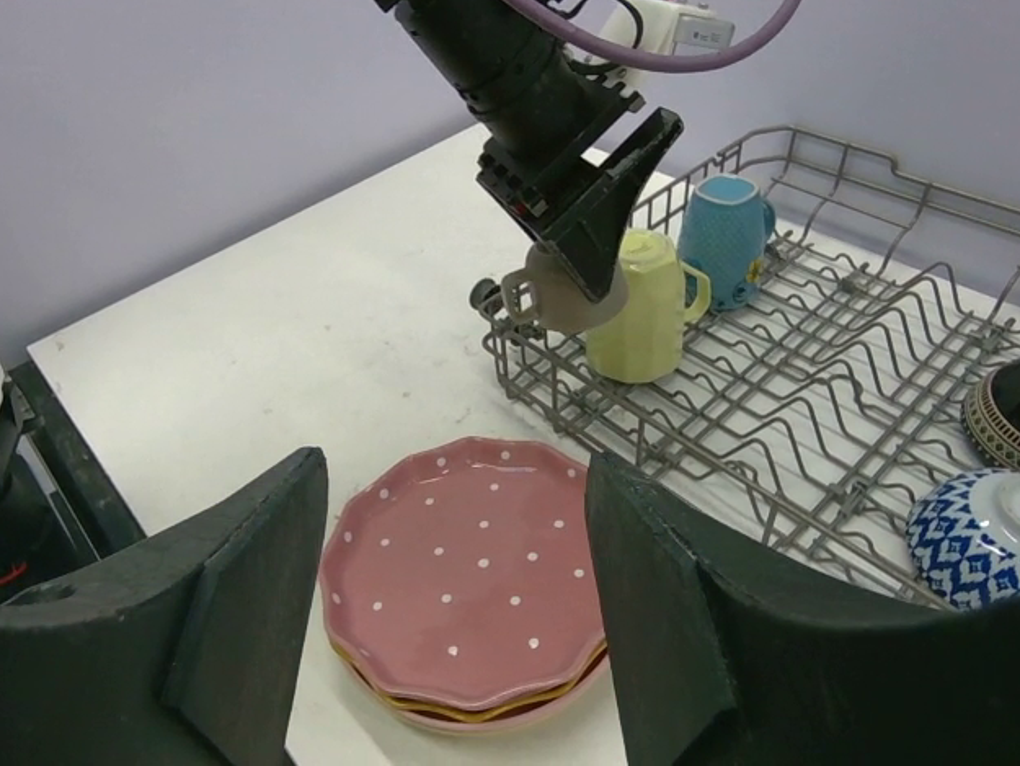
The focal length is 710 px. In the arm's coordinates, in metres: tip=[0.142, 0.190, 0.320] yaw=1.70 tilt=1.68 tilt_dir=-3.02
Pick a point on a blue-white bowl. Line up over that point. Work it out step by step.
Blue-white bowl: pixel (1009, 536)
Where the gripper would land: below the picture
Gap right in the picture ~ 0.297 m
Gap up in the picture ~ 0.140 m
Picture right, in the arm's axes = (cos(yaw), sin(yaw)) = (cos(1.70), sin(1.70)) = (-0.129, 0.992)
Picture up, in the arm's axes = (-sin(yaw), cos(yaw)) = (-0.992, -0.129)
Move = gap right * picture right + gap up * picture up = 0.297 * (-0.129, 0.992) + 0.140 * (-0.992, -0.129) = (-0.177, 0.277) m
Goal = tip + move = (0.142, 0.190) + (-0.177, 0.277) = (-0.035, 0.467) m
Distance to move = sqrt((-0.177)**2 + 0.277**2) = 0.329 m
Lined up to begin with (within 0.02 m)? 0.329 >= 0.02, so no
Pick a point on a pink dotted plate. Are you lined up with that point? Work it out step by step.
Pink dotted plate: pixel (456, 570)
Where the gripper would land: below the picture
Gap right in the picture ~ -0.036 m
Gap up in the picture ~ 0.144 m
Picture right, in the arm's axes = (cos(yaw), sin(yaw)) = (cos(1.70), sin(1.70)) = (-0.129, 0.992)
Picture up, in the arm's axes = (-sin(yaw), cos(yaw)) = (-0.992, -0.129)
Move = gap right * picture right + gap up * picture up = -0.036 * (-0.129, 0.992) + 0.144 * (-0.992, -0.129) = (-0.138, -0.054) m
Goal = tip + move = (0.142, 0.190) + (-0.138, -0.054) = (0.004, 0.136) m
Distance to move = sqrt((-0.138)**2 + (-0.054)**2) = 0.148 m
Lined up (within 0.02 m)? 0.148 >= 0.02, so no
